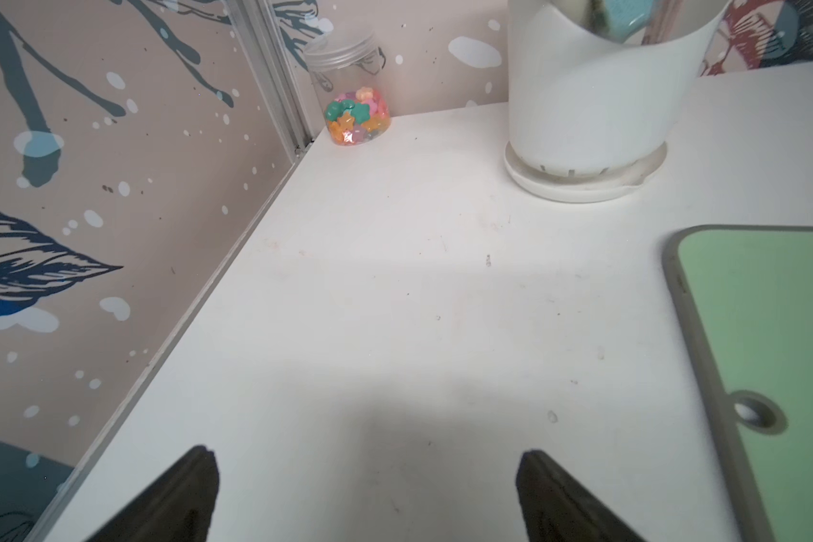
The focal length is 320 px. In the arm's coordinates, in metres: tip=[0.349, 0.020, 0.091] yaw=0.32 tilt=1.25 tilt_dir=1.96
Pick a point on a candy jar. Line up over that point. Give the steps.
Candy jar: pixel (355, 110)
Where the gripper would land: (412, 522)
Gap right in the image ~ -0.031 m
Gap up in the image ~ 0.397 m
Image right, in the arm's axes = (cos(yaw), sin(yaw)) = (cos(0.32), sin(0.32)) = (0.949, 0.315)
Image up, in the arm's axes = (-sin(yaw), cos(yaw)) = (-0.315, 0.949)
Move = gap right * image right + gap up * image up = -0.031 * (0.949, 0.315) + 0.397 * (-0.315, 0.949) = (-0.154, 0.367) m
Target = tip + move = (0.349, 0.020) + (-0.154, 0.367) = (0.195, 0.387) m
Length of the move = sqrt((-0.154)**2 + 0.367**2) = 0.398 m
Lined up before the move (within 0.02 m)? 0.398 >= 0.02, so no
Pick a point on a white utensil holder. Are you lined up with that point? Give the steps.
White utensil holder: pixel (593, 97)
Where the gripper would land: (412, 522)
Gap right in the image ~ 0.144 m
Gap up in the image ~ 0.190 m
Image right, in the arm's axes = (cos(yaw), sin(yaw)) = (cos(0.32), sin(0.32)) = (0.949, 0.315)
Image up, in the arm's axes = (-sin(yaw), cos(yaw)) = (-0.315, 0.949)
Move = gap right * image right + gap up * image up = 0.144 * (0.949, 0.315) + 0.190 * (-0.315, 0.949) = (0.077, 0.226) m
Target = tip + move = (0.349, 0.020) + (0.077, 0.226) = (0.426, 0.246) m
Length of the move = sqrt(0.077**2 + 0.226**2) = 0.239 m
Lined up (within 0.02 m)? 0.239 >= 0.02, so no
